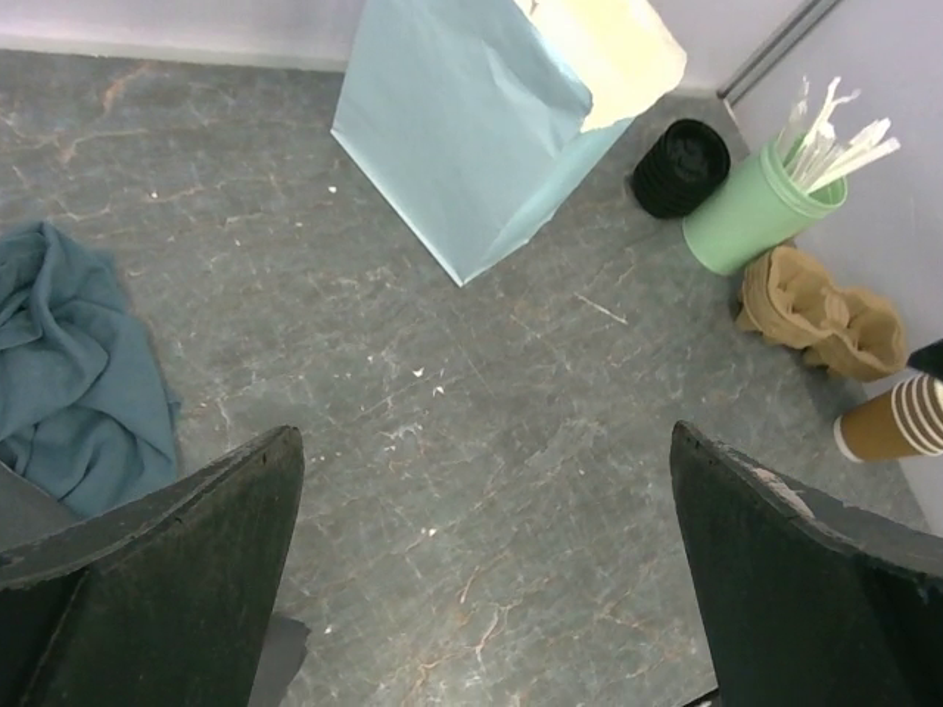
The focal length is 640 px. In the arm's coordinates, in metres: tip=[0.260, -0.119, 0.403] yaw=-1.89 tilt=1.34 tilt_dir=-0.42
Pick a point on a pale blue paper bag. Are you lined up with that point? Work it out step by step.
Pale blue paper bag: pixel (470, 139)
Spot straight below the gripper: (291, 587)
Error right in the picture ≈ 0.084 m
Error up in the picture ≈ 0.333 m
Picture right, in the arm's axes = (cos(yaw), sin(yaw)) = (cos(-1.89), sin(-1.89)) = (-0.314, -0.949)
Picture up, in the arm's axes = (-sin(yaw), cos(yaw)) = (0.949, -0.314)
Move = error right × picture right + error up × picture up = 0.084 × (-0.314, -0.949) + 0.333 × (0.949, -0.314) = (0.290, -0.184) m
New position = tip + move = (0.260, -0.119) + (0.290, -0.184) = (0.550, -0.303) m
Length of the move = √(0.290² + (-0.184)²) = 0.343 m
Lined up (within 0.02 m)? 0.343 ≥ 0.02, so no
